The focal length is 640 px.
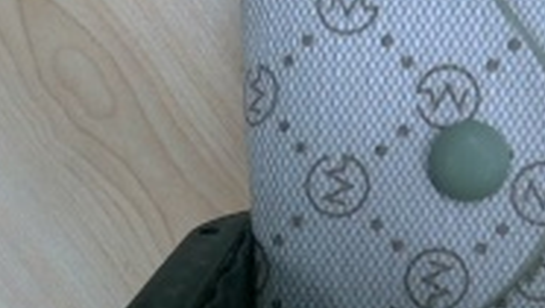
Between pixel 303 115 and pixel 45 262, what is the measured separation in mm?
165

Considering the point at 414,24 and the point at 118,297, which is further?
the point at 118,297

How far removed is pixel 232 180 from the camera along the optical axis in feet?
0.713

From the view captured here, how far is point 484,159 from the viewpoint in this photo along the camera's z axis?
0.237ft

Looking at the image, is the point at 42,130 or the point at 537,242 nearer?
the point at 537,242

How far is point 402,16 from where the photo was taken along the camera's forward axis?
7.6 cm

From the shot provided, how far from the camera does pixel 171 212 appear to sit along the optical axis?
218mm

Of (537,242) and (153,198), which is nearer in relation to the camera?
(537,242)

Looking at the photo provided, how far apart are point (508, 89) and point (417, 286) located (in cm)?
2.6

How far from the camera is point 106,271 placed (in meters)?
0.219

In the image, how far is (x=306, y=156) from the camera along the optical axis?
78mm

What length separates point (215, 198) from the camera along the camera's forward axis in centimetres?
21.8

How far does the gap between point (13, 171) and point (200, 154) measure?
57 mm

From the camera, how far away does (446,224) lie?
0.243 ft

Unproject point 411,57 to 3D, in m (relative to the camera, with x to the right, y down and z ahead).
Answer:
(0.017, -0.012, 0.076)

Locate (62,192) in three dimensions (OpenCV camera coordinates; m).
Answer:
(-0.065, 0.013, 0.218)

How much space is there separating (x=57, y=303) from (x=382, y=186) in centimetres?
17.2

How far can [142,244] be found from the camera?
218mm

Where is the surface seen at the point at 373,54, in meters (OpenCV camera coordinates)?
(0.012, -0.012, 0.076)

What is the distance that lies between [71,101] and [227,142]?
0.049 meters
